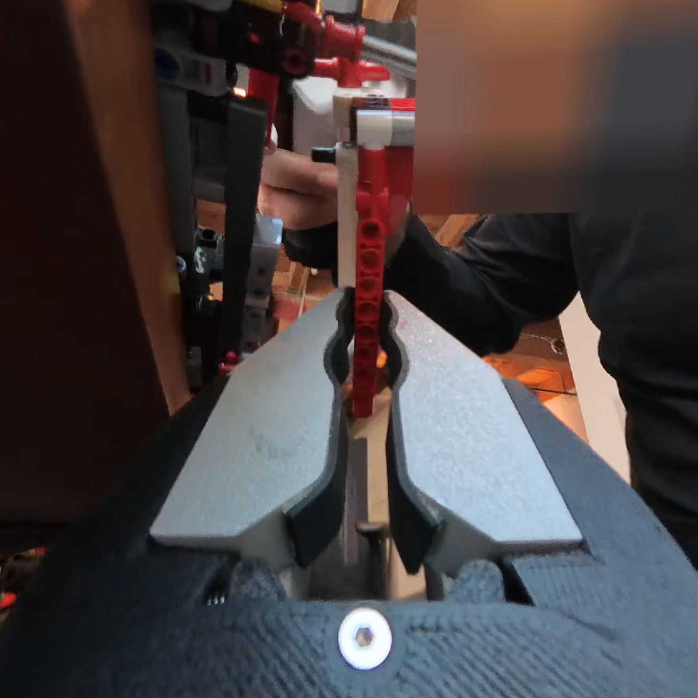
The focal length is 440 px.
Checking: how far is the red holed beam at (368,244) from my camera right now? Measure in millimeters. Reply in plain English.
The z-distance from the camera to the red holed beam at (368,244) is 109 millimeters.
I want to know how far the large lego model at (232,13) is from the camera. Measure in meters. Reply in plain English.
The range from the camera to the large lego model at (232,13) is 0.086 meters.
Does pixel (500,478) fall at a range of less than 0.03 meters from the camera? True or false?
False
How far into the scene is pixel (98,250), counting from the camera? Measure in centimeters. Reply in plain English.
Pixel (98,250) lies at roughly 7.7 centimeters from the camera.
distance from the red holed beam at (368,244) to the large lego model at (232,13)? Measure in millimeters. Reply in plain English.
The distance from the red holed beam at (368,244) to the large lego model at (232,13) is 54 millimeters.
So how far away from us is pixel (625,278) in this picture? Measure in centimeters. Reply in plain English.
Relative to the camera, pixel (625,278) sits at a depth of 29.2 centimeters.
